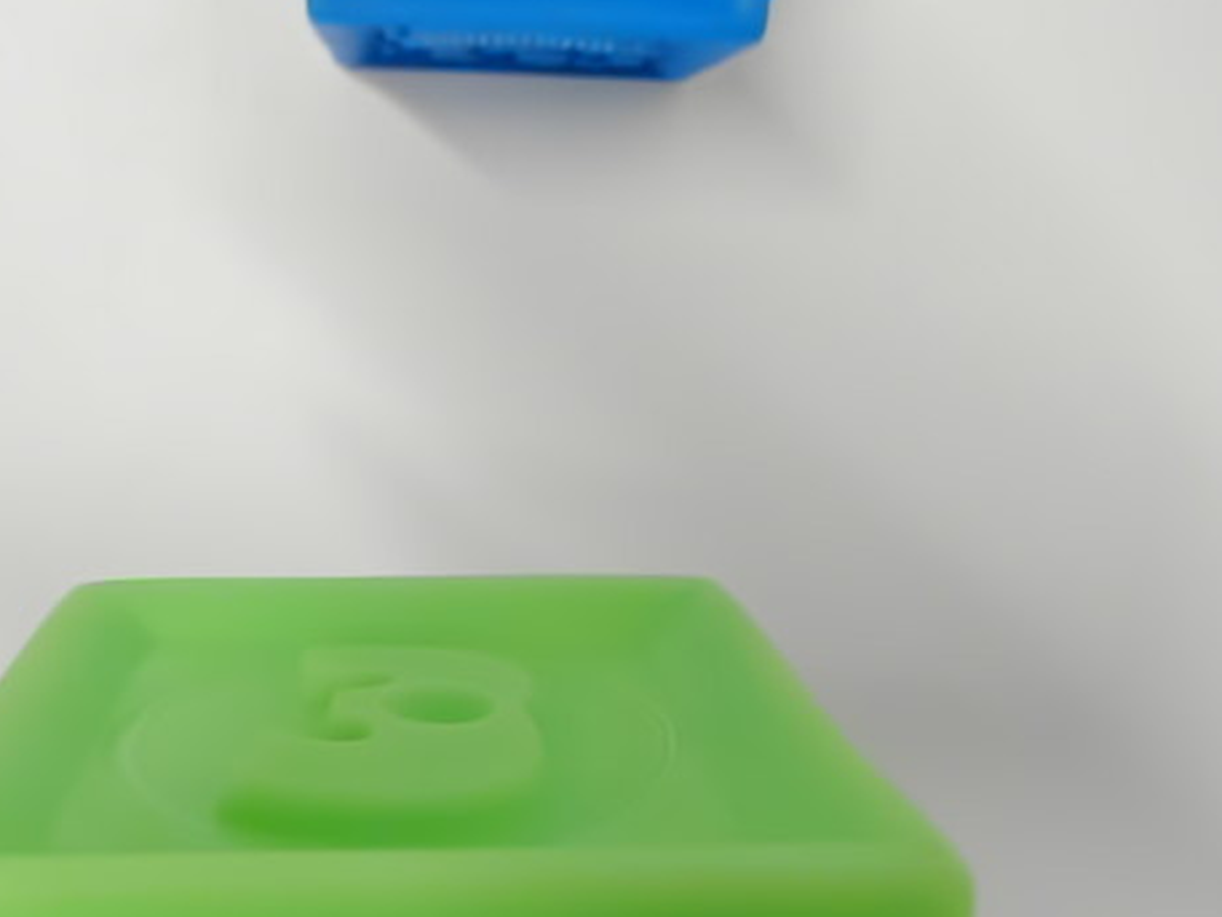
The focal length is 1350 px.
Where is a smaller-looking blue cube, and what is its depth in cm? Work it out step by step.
Pixel: (656, 33)
Edges: (322, 33), (763, 33)
Size in the image = 763 − 322 = 441 px
Actual size ≈ 5.3 cm
Depth = focal length × actual size ÷ size in the image = 1350 × 5.3 ÷ 441 = 16.2 cm
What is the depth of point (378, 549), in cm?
22.7
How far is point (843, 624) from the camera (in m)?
0.231
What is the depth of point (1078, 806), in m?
0.241
